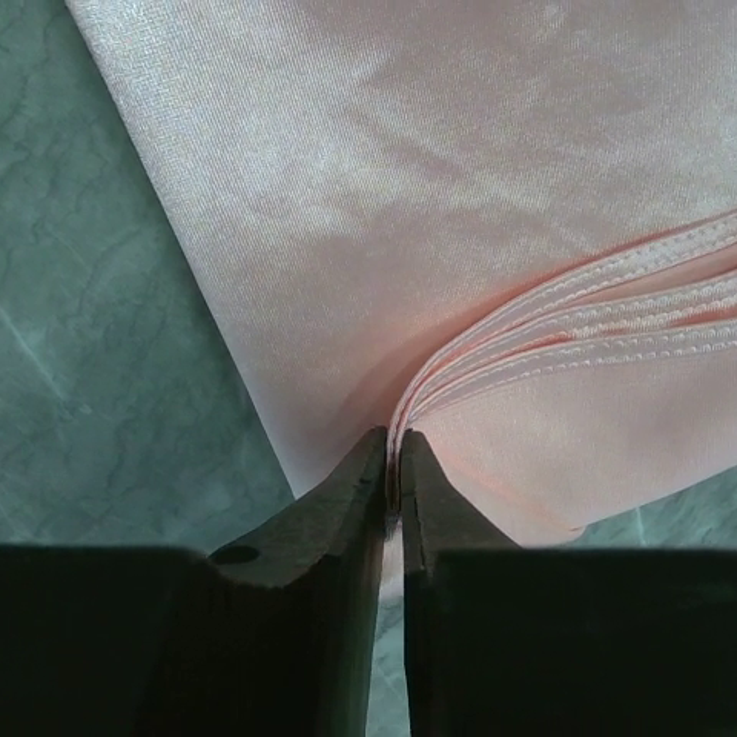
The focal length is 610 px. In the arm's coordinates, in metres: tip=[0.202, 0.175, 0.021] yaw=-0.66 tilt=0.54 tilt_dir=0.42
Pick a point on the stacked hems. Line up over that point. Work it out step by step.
Stacked hems: pixel (556, 346)
Spot straight below the gripper: (383, 419)
Error right in the image ~ 0.047 m
Error up in the image ~ 0.016 m
Image right, in the arm's axes = (cos(yaw), sin(yaw)) = (cos(-0.66), sin(-0.66)) = (0.790, -0.613)
Image up, in the arm's axes = (-sin(yaw), cos(yaw)) = (0.613, 0.790)
Move = error right * image right + error up * image up = 0.047 * (0.790, -0.613) + 0.016 * (0.613, 0.790) = (0.047, -0.016) m
New position = tip + move = (0.202, 0.175) + (0.047, -0.016) = (0.249, 0.159) m
Distance to move = sqrt(0.047**2 + (-0.016)**2) = 0.050 m
Lined up to begin with (within 0.02 m)? 0.050 >= 0.02, so no
